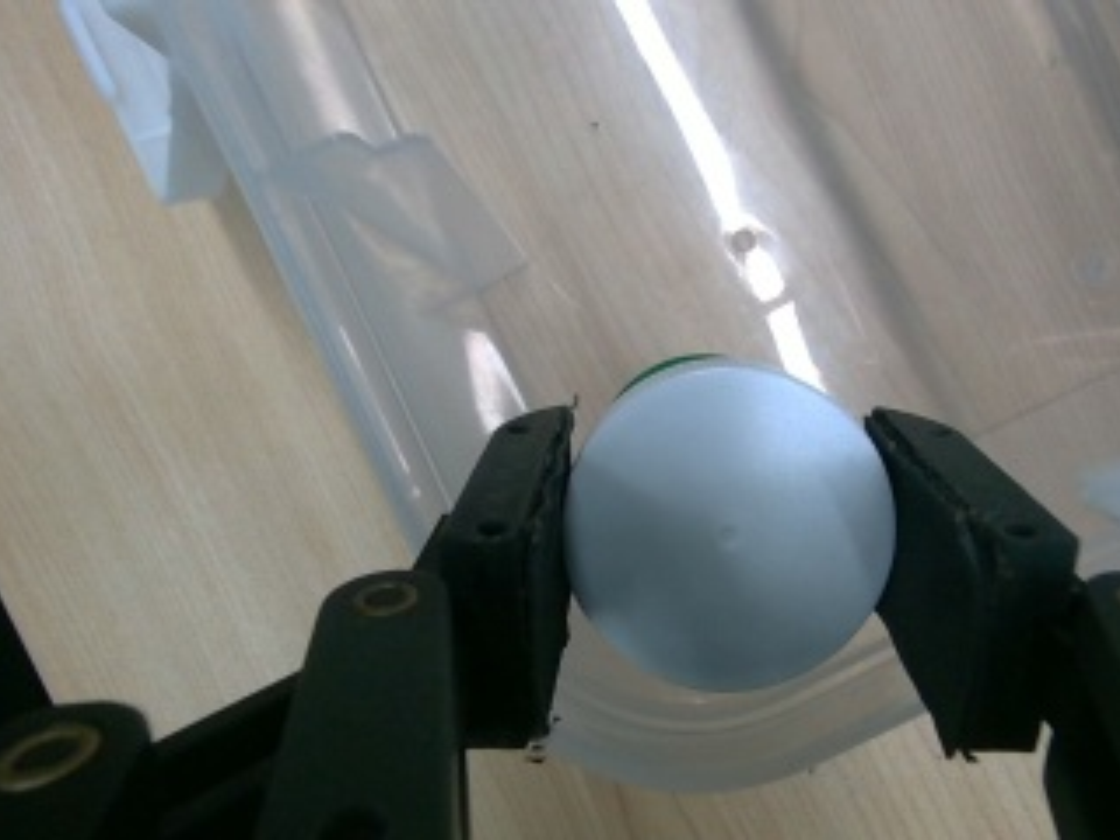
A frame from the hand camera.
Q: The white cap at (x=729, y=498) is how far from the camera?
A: ~8.6 centimetres.
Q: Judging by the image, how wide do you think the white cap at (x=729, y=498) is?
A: ~3.8 centimetres.
